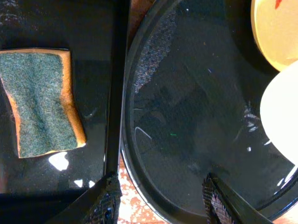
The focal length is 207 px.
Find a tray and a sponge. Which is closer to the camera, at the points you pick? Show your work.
Tray: pixel (192, 122), depth ≈ 25.3 cm
Sponge: pixel (43, 99), depth ≈ 17.4 cm
Compare the depths: 17.4 < 25.3
Closer: sponge
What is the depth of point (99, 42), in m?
0.201
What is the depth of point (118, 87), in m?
0.212
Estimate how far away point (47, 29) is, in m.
0.184
